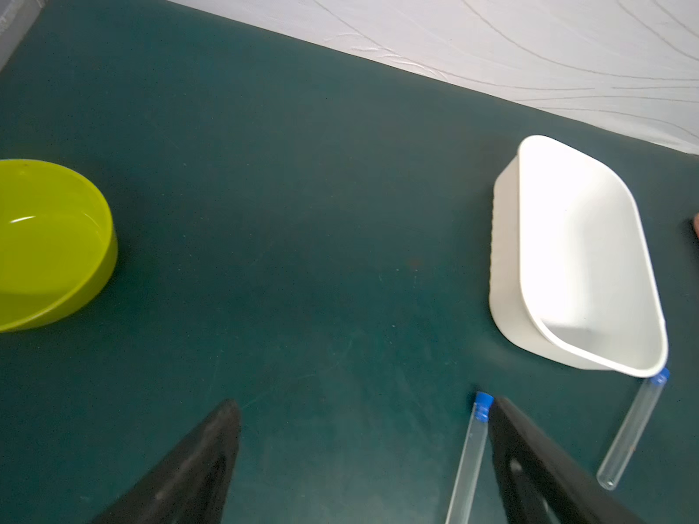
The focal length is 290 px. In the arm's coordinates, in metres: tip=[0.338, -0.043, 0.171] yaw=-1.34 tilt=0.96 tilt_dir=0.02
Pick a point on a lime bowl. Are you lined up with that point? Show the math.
Lime bowl: at (98, 272)
Going straight down, the gripper lands at: (306, 412)
Offset right in the image ~ -0.151 m
Offset up in the image ~ 0.082 m
Image right, in the arm's axes = (cos(yaw), sin(yaw)) = (cos(-1.34), sin(-1.34)) = (0.229, -0.973)
Image up, in the arm's axes = (-sin(yaw), cos(yaw)) = (0.973, 0.229)
Move = offset right * image right + offset up * image up = -0.151 * (0.229, -0.973) + 0.082 * (0.973, 0.229) = (0.045, 0.166) m
New position = tip + move = (0.338, -0.043) + (0.045, 0.166) = (0.383, 0.123) m
Length of the move = sqrt(0.045**2 + 0.166**2) = 0.172 m
Lined up (within 0.02 m)? 0.172 >= 0.02, so no
